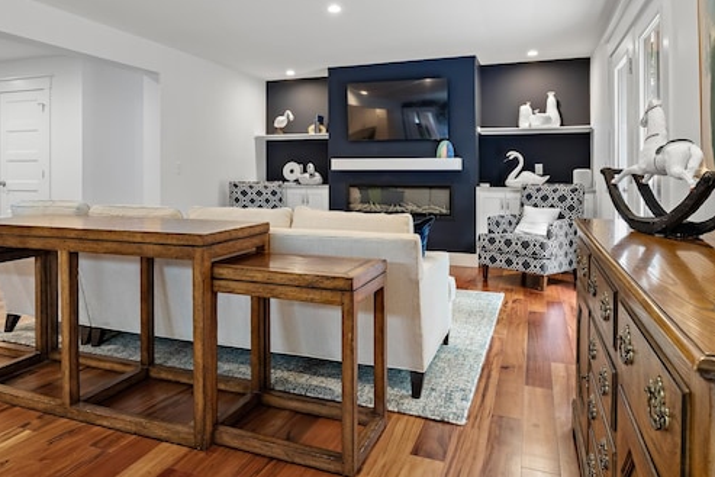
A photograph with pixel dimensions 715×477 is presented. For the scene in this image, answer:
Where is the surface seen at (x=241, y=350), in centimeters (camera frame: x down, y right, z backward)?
(64, -66, -300)

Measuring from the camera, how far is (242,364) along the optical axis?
9.08 ft

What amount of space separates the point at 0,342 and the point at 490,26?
449cm

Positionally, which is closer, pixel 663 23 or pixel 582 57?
pixel 663 23

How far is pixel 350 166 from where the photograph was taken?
6.47 m

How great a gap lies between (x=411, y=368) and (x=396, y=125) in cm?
438

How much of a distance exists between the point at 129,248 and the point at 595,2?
3935 millimetres

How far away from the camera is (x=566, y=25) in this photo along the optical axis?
4.75 meters

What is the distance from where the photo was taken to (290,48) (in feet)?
18.2

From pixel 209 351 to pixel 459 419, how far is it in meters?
1.04

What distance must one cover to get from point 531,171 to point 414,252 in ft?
15.0

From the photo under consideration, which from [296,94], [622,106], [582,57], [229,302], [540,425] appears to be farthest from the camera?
[296,94]

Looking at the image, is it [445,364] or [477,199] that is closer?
[445,364]

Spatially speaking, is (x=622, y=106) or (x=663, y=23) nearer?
(x=663, y=23)

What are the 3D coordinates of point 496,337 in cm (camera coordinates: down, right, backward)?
(62, 87, -336)

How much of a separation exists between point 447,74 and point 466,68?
22 cm

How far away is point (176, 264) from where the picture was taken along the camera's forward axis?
2623 mm

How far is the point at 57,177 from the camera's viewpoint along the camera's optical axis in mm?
5960

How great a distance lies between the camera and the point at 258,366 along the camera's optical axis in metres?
2.31

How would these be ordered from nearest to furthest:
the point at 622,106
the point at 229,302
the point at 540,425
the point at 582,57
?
the point at 540,425, the point at 229,302, the point at 622,106, the point at 582,57

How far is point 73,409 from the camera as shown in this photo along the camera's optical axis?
214 centimetres

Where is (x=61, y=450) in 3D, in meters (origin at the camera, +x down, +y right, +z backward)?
(0.77, -1.07, -1.90)

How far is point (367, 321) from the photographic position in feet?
7.63
